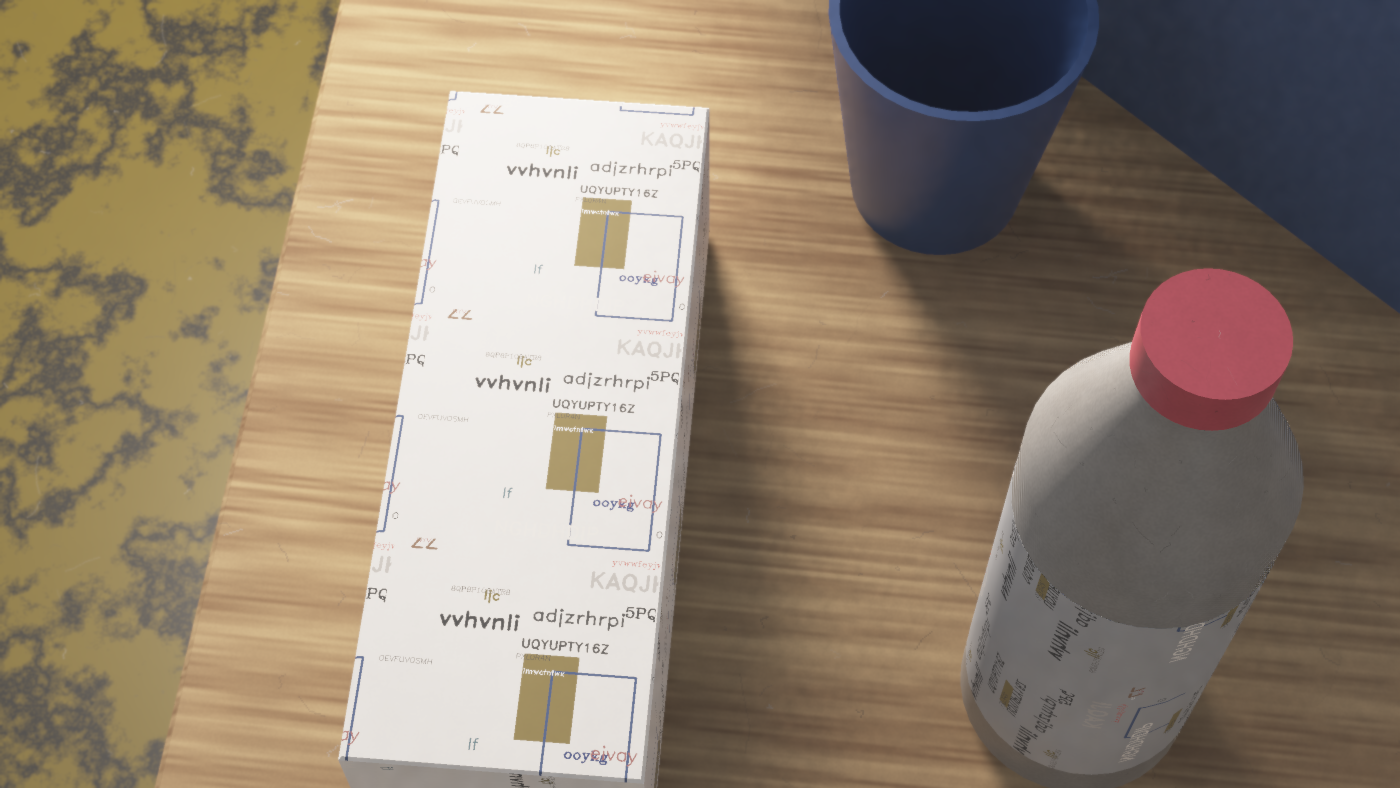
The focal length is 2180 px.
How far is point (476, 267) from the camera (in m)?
0.59
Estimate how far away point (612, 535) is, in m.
0.55
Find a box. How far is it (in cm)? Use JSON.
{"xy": [538, 454], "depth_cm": 56.0}
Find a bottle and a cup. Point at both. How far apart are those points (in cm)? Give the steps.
Bottle: pixel (1135, 536), depth ≈ 46.1 cm
Cup: pixel (952, 65), depth ≈ 66.8 cm
Offset across the image ≈ 13.1 cm
Depth offset = 66.8 − 46.1 = 20.7 cm
Total distance = √(offset across the image² + depth offset²) = √(13.1² + 20.7²) = 24.5 cm
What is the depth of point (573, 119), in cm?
61.0
